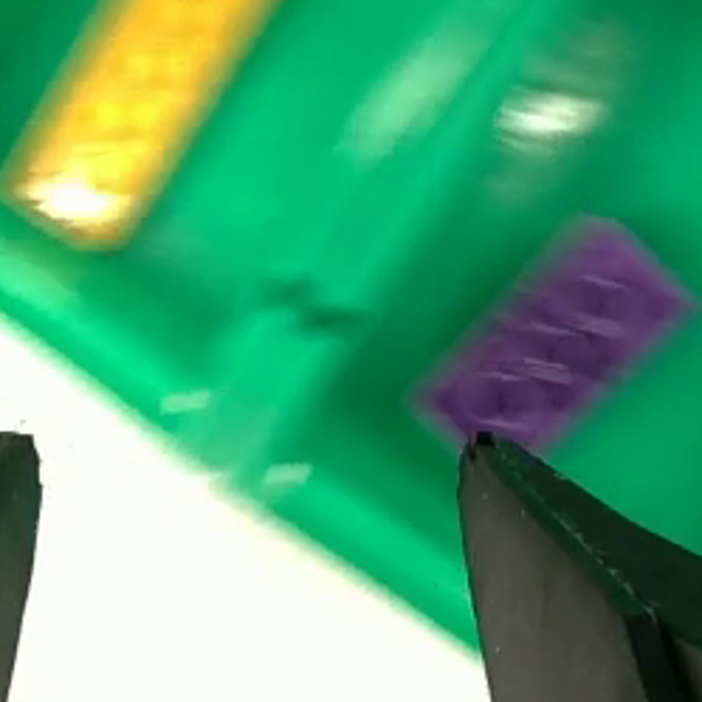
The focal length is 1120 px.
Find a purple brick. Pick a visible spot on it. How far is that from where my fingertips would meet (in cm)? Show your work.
Where the fingertips would meet: pixel (244, 458), depth ≈ 14.9 cm
Purple brick: pixel (570, 334), depth ≈ 26.4 cm
Ahead = object depth − fingertip depth = 26.4 − 14.9 = 11.5 cm
Right of the fingertips ≈ 7.8 cm
Down from the fingertips ≈ -1.3 cm
Straight-line distance = √(ahead² + right² + down²) = √(11.5² + 7.8² + (-1.3)²) = 14.0 cm
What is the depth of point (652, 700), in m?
0.076
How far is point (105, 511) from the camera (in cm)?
31.2
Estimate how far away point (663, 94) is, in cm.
27.5
